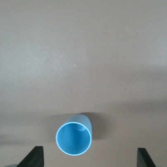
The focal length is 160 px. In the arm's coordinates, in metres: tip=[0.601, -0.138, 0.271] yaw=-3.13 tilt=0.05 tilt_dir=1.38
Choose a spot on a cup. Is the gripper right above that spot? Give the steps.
Cup: pixel (74, 138)
Going straight down, the gripper lands at: (97, 104)
Offset right in the picture ≈ -0.064 m
Offset up in the picture ≈ -0.084 m
Picture right, in the arm's axes = (cos(yaw), sin(yaw)) = (cos(-3.13), sin(-3.13)) = (-1.000, -0.012)
Picture up, in the arm's axes = (-sin(yaw), cos(yaw)) = (0.012, -1.000)
Move = offset right * picture right + offset up * picture up = -0.064 * (-1.000, -0.012) + (-0.084) * (0.012, -1.000) = (0.063, 0.085) m
Goal = tip + move = (0.601, -0.138) + (0.063, 0.085) = (0.664, -0.053) m
Distance to move = sqrt(0.063^2 + 0.085^2) = 0.106 m
Lined up (within 0.02 m)? 0.106 >= 0.02, so no
